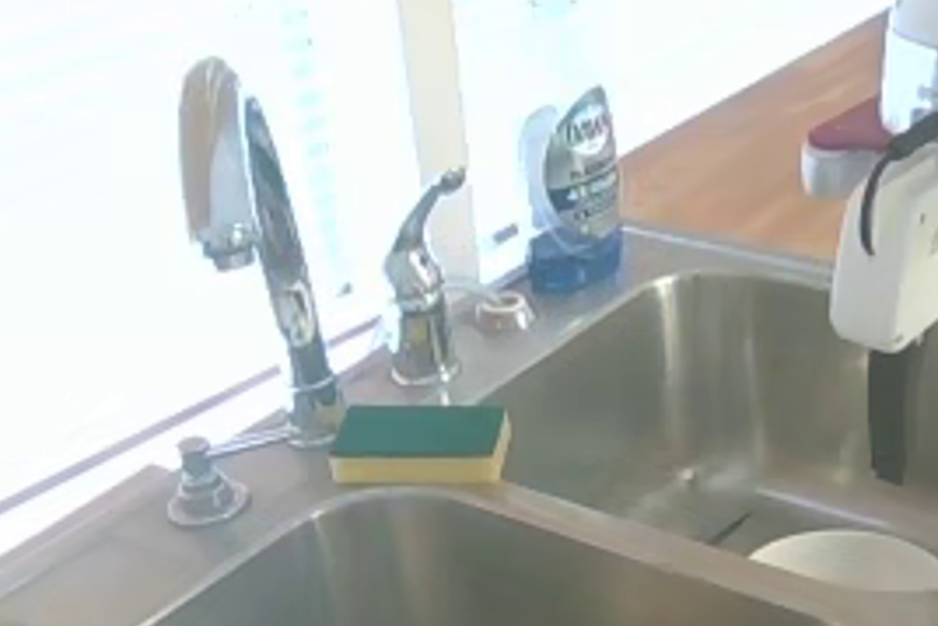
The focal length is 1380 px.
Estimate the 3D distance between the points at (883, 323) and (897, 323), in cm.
0.7
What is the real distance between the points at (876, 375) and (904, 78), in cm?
14.4
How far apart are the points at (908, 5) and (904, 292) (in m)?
0.128
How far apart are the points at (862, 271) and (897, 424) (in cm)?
11.0
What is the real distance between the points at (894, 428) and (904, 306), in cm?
9.7
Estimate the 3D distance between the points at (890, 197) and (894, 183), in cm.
0.7
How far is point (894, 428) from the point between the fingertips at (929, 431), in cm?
5.9
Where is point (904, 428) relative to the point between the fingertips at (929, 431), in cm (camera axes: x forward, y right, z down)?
-5.7, -2.3, 0.1
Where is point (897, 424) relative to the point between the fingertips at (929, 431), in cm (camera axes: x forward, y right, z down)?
-5.5, -2.6, -0.1
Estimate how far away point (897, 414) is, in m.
0.701
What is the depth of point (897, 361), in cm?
67.9
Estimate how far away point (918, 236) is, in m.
0.613
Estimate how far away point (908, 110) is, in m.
0.635
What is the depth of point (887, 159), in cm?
59.7
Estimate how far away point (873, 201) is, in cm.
59.9
